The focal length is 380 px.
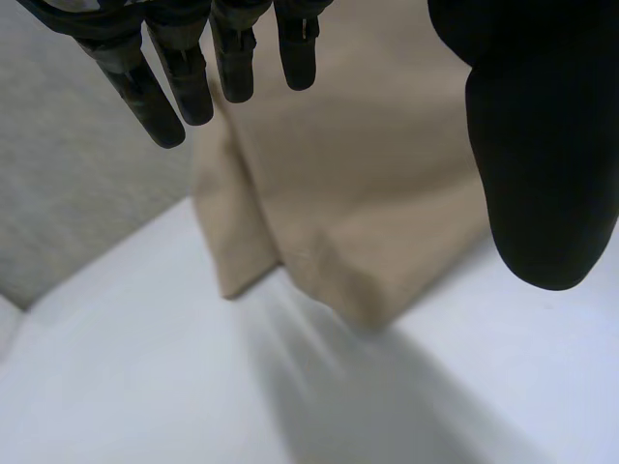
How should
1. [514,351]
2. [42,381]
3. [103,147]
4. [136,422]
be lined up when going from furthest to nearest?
[103,147], [42,381], [136,422], [514,351]

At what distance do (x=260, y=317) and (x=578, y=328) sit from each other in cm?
23.5

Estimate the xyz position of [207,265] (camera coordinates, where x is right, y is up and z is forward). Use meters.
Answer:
(-0.125, -0.037, 0.462)

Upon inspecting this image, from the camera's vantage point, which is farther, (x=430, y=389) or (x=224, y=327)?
(x=224, y=327)

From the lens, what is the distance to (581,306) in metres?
0.214

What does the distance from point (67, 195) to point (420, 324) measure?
0.620 metres

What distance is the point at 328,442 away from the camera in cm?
22.4

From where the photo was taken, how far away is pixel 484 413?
0.646 feet

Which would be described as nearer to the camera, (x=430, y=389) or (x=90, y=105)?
(x=430, y=389)

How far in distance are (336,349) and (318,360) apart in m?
0.015

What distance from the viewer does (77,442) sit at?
1.067 ft

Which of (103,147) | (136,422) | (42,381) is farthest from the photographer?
(103,147)

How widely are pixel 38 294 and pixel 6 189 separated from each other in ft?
0.622

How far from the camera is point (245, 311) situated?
14.07 inches

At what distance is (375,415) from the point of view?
22.3 centimetres

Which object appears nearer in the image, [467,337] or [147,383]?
[467,337]

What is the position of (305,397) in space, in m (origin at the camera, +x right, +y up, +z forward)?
(-0.004, -0.109, 0.254)

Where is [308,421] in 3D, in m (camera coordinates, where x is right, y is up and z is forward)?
(-0.002, -0.119, 0.240)

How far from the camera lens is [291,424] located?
24.4cm

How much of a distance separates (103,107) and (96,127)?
0.111ft

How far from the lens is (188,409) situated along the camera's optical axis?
0.295 m

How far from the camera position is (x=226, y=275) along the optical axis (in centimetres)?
38.5
